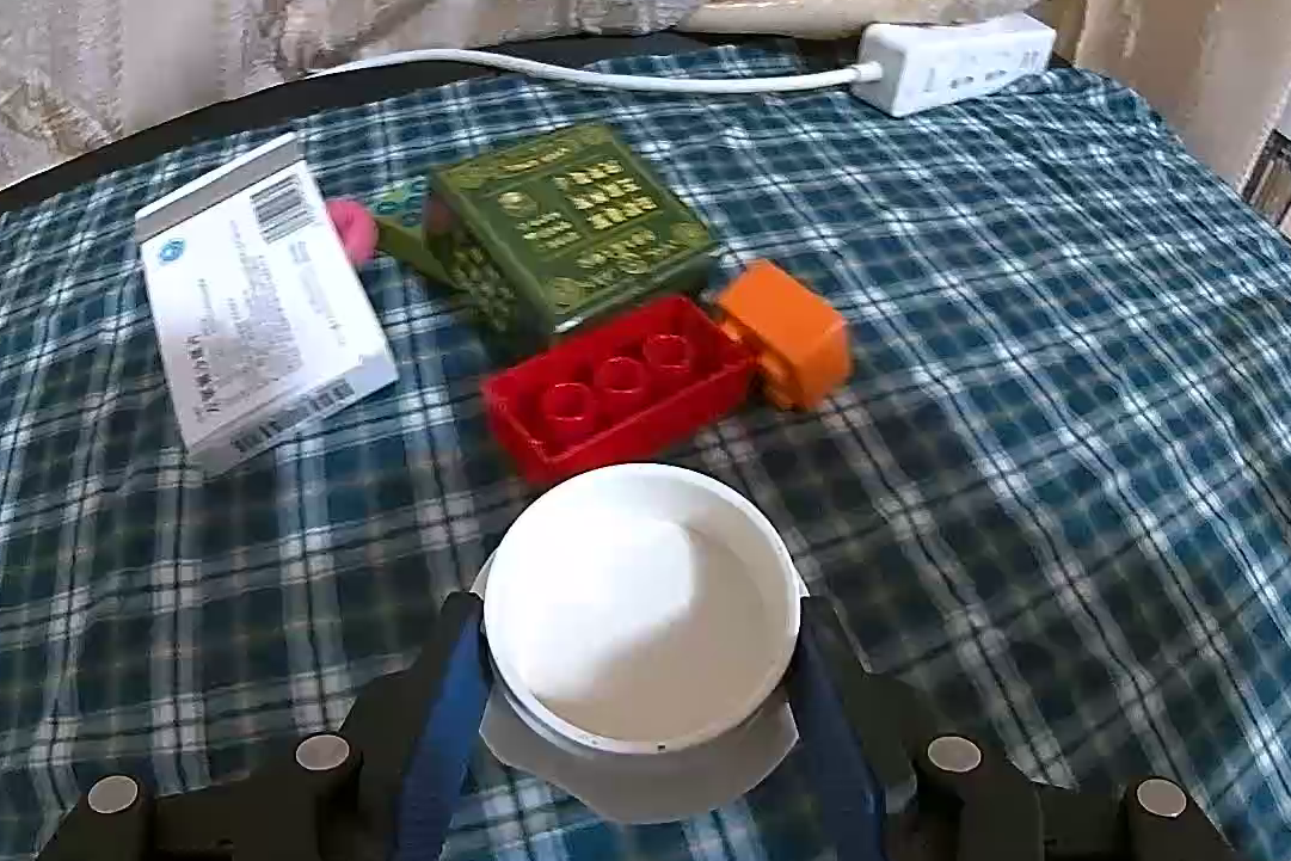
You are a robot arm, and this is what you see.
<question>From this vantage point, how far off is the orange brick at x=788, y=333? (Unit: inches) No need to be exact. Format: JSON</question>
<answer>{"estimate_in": 7}</answer>
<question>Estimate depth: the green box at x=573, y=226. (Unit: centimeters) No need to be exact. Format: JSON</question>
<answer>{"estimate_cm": 20}</answer>
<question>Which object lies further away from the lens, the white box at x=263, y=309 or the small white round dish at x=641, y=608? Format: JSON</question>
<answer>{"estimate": "white box"}</answer>
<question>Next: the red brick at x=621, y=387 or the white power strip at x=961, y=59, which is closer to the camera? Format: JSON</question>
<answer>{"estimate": "red brick"}</answer>
